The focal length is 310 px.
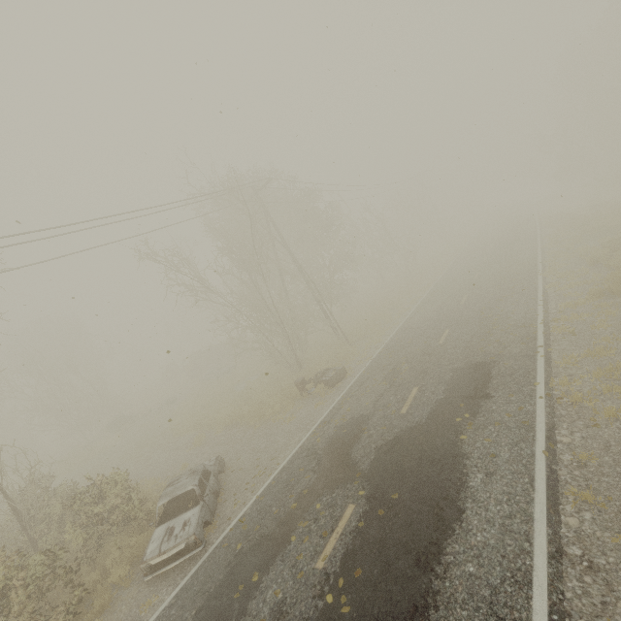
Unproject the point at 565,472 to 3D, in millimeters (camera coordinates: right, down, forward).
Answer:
(4906, 3112, 5980)

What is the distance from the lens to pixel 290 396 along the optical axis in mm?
16234

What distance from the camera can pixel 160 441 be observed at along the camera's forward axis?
20.2 m

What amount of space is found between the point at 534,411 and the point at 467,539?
3.80 metres

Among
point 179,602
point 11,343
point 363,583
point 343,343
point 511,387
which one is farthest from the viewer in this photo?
point 11,343

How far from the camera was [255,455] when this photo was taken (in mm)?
12273

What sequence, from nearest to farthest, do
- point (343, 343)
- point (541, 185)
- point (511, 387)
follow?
point (511, 387) → point (343, 343) → point (541, 185)

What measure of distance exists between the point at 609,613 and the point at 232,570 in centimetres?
678

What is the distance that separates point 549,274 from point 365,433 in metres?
13.5

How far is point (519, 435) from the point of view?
711 cm

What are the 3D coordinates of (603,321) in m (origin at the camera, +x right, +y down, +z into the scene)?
(9.48, 0.36, 10.06)

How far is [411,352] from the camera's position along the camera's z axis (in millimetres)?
14094

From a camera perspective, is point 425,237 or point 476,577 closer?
point 476,577

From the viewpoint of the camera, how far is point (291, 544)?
699 cm

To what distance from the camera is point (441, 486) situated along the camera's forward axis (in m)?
6.66

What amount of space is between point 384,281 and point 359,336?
17.0 meters

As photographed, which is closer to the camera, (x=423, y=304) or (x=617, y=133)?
(x=423, y=304)

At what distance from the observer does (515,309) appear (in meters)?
13.6

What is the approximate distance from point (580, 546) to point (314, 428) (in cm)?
812

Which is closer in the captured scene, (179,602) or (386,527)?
(386,527)
